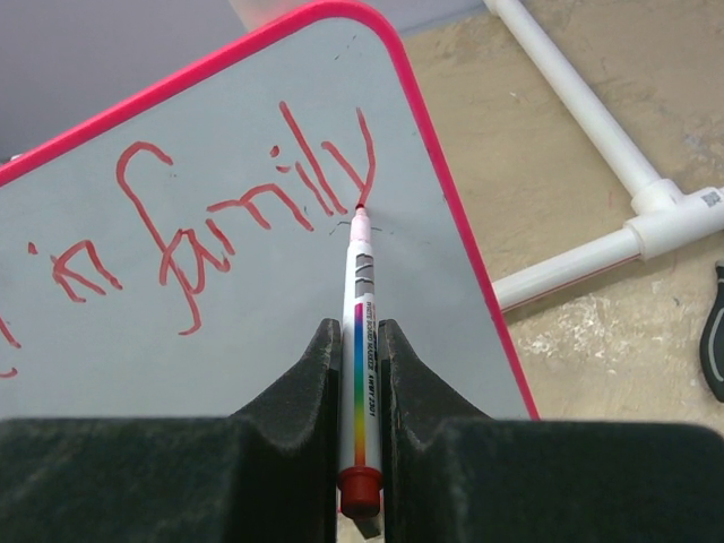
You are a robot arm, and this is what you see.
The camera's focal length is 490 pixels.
Depth of pixel (503,136) from the viewer?
A: 29.3 inches
B: 19.0 inches
C: 45.1 inches

B

What's the camera depth reading for pixel (605,274)?
A: 15.1 inches
B: 60.8 inches
C: 30.3 inches

A

Say how far pixel (85,389) is from pixel (503,136).
A: 16.3 inches
B: 8.2 inches

A

